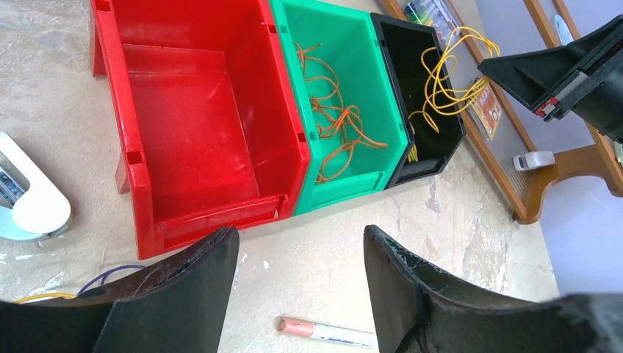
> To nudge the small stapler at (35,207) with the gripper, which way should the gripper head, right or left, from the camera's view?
left
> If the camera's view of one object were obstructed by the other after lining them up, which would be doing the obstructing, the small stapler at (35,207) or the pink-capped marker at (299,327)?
the small stapler
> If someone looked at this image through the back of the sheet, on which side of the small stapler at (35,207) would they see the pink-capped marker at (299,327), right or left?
left
